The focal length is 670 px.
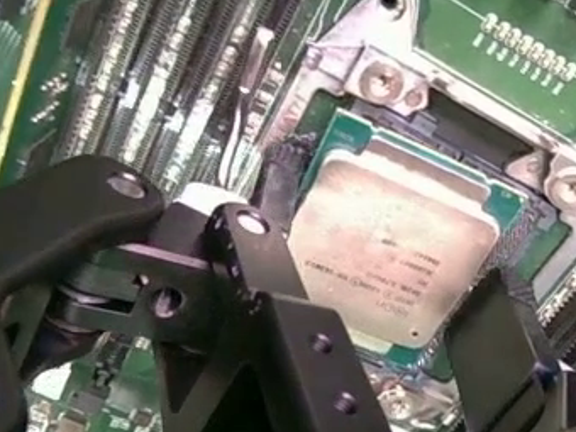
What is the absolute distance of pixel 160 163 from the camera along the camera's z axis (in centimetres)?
14.9

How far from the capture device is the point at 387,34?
132 mm

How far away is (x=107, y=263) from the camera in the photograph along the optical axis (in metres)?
0.104

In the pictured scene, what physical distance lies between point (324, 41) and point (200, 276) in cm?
5.5

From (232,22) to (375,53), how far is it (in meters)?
0.028

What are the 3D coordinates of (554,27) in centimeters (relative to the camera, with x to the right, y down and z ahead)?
(5.2, -3.7, 13.0)

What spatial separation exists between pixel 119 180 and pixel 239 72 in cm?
4.1

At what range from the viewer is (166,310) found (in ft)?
0.365

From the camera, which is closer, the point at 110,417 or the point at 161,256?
the point at 161,256

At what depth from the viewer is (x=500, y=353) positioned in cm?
13.0

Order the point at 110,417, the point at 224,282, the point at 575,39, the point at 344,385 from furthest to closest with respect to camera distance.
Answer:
the point at 110,417 → the point at 575,39 → the point at 224,282 → the point at 344,385

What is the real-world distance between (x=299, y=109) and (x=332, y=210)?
0.022 m

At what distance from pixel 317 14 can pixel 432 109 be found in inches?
1.19

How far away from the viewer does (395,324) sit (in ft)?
0.511

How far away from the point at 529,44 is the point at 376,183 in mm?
40

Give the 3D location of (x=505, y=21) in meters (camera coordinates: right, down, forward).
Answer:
(0.042, -0.038, 0.131)

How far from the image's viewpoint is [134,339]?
0.174m

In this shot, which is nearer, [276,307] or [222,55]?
[276,307]

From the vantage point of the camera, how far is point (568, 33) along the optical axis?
0.427ft

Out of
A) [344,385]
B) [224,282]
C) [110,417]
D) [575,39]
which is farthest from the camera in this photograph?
[110,417]

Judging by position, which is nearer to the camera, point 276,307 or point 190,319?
point 276,307

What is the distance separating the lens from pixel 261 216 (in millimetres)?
119

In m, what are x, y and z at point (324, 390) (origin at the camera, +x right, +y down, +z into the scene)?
(0.004, 0.021, 0.079)
